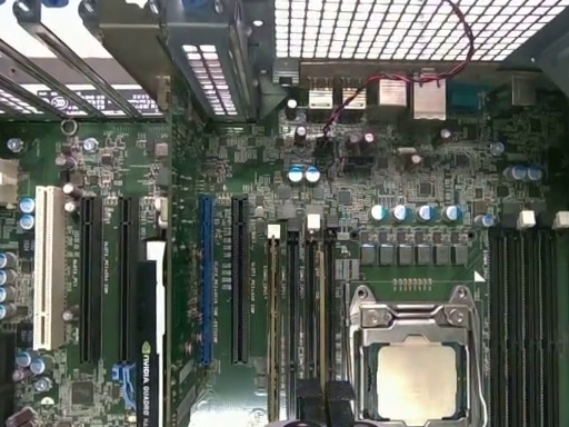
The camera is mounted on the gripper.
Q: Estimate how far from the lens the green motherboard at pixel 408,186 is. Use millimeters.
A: 248
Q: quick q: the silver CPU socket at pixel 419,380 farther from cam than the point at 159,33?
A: yes
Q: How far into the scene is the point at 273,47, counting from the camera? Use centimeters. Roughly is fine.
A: 20
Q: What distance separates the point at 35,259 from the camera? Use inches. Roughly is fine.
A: 10
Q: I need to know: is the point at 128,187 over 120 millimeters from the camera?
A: yes
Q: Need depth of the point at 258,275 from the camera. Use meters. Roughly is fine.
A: 0.24
